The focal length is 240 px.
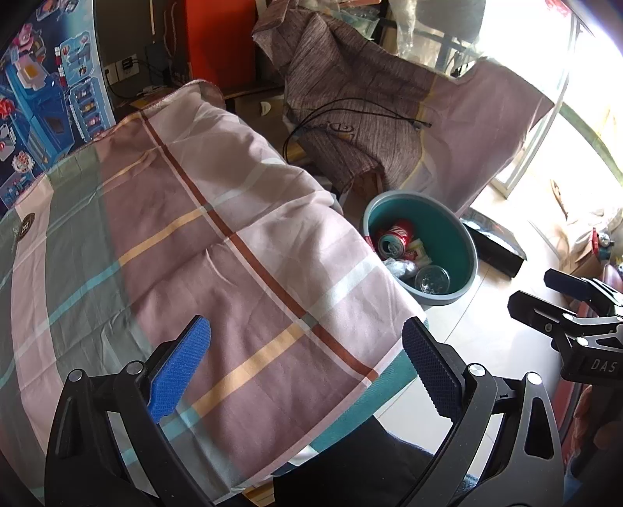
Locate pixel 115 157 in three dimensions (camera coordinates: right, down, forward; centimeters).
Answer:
(-40.3, -20.5, 36.3)

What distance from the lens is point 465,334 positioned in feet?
2.322

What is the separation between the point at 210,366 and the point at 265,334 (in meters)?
0.062

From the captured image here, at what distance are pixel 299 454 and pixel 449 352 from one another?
0.170 meters

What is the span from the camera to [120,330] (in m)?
0.192

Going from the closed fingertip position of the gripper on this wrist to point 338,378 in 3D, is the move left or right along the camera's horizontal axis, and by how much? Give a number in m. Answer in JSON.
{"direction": "right", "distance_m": 0.031}

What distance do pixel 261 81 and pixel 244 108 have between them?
12.1cm

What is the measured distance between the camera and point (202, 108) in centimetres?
37.4

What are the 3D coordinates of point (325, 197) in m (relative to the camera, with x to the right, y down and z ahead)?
(0.028, -0.072, 0.300)

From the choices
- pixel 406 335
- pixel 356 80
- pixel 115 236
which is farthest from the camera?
pixel 356 80

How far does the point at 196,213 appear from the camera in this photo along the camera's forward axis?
0.290m

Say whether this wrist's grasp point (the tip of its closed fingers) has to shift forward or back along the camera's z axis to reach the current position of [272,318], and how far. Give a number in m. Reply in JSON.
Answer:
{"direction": "forward", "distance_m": 0.094}

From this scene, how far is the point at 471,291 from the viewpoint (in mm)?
813

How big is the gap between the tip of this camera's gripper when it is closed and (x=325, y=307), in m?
0.099

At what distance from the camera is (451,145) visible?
550 mm

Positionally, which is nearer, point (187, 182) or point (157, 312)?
point (157, 312)

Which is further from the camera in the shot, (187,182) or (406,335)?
(187,182)

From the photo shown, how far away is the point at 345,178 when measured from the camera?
0.485 metres

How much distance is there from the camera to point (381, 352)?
0.205 metres

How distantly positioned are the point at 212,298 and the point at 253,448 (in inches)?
5.97

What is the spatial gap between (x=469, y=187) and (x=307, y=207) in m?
0.534

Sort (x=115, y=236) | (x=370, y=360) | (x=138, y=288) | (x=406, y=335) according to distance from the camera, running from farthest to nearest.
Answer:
(x=115, y=236)
(x=138, y=288)
(x=370, y=360)
(x=406, y=335)

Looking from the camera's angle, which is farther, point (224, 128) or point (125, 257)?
point (224, 128)

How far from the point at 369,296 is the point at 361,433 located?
18.1cm

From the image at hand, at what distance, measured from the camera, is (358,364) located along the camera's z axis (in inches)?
7.82

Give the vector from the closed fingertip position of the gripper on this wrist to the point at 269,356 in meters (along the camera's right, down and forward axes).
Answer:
(-0.032, 0.059, 0.073)

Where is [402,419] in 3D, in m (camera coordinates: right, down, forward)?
(0.298, 0.503, 0.553)
